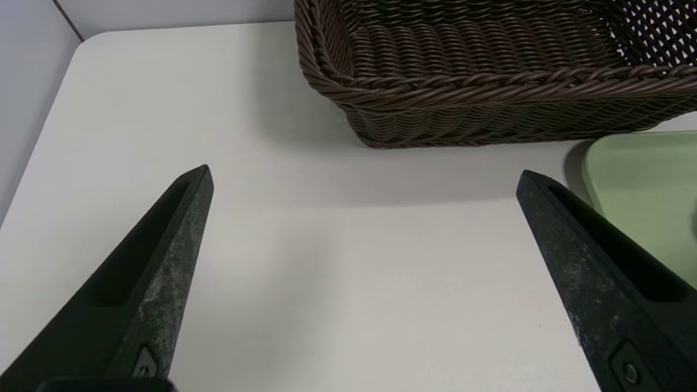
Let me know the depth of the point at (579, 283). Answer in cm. Roughly 9.5 centimeters.
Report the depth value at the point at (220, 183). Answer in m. About 0.309 meters.
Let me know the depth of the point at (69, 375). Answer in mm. Its depth is about 59 millimeters.
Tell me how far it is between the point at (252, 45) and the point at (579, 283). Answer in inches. I'd say 14.3 inches.
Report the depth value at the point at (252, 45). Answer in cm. Roughly 38.7 centimeters.
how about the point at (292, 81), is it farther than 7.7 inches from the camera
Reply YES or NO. YES
